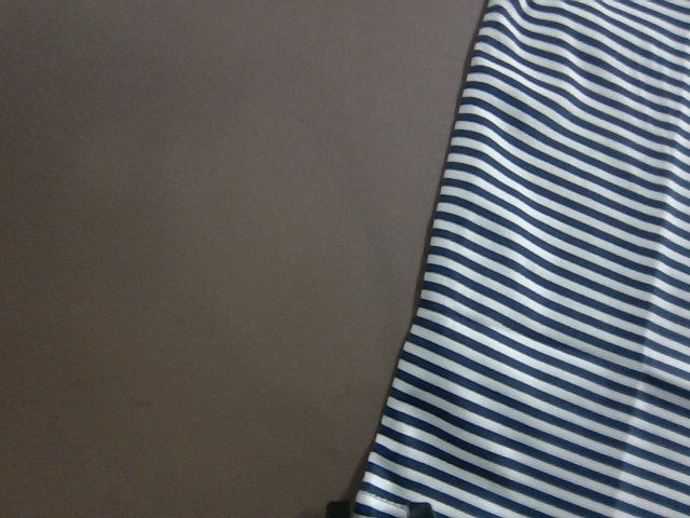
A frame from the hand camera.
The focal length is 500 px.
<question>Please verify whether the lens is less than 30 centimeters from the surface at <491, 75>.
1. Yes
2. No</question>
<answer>1.</answer>
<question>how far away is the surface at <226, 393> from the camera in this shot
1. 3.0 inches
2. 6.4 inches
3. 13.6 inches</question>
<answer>2.</answer>
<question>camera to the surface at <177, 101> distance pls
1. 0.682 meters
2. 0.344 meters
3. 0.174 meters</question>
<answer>3.</answer>
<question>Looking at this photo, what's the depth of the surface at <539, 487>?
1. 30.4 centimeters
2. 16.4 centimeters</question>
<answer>2.</answer>
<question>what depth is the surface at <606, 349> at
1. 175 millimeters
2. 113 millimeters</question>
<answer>1.</answer>
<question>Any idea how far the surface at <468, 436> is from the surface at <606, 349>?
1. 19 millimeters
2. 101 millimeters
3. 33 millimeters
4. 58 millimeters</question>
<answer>4.</answer>
